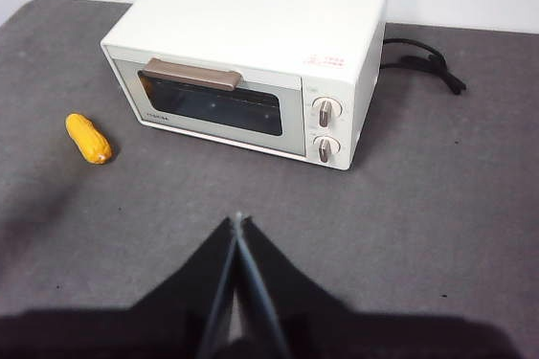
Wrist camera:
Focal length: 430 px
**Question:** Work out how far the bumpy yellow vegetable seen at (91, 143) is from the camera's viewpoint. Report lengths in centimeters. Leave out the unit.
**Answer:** 71.0

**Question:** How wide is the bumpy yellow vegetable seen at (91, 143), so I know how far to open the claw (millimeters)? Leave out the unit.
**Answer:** 40

